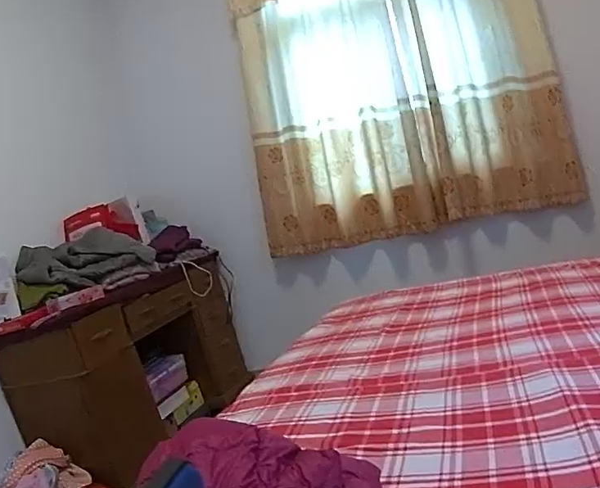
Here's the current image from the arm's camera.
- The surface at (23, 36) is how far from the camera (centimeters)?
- 221.5 centimeters
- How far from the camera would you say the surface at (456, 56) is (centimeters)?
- 208.2 centimeters
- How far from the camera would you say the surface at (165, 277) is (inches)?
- 86.5 inches
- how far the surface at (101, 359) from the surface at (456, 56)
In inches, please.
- 75.4 inches
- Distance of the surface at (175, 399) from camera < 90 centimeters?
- no
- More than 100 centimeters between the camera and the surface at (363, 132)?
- yes
